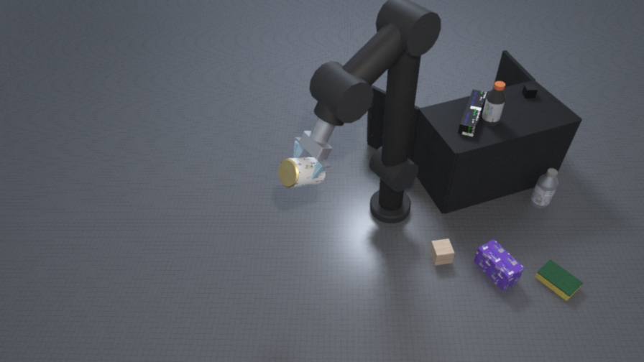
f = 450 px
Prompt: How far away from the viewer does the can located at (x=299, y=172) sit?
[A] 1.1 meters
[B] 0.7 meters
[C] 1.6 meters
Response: A

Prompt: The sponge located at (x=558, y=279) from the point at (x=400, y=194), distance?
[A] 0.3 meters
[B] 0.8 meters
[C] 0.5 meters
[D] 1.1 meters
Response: C

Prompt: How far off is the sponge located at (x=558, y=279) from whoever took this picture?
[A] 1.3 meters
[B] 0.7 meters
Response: A

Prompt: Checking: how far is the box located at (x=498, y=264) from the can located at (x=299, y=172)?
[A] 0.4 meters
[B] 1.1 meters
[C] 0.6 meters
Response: C

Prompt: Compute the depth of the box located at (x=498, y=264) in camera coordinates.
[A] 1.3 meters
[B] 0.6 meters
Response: A

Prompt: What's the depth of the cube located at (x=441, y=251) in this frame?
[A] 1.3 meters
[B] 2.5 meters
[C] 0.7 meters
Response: A

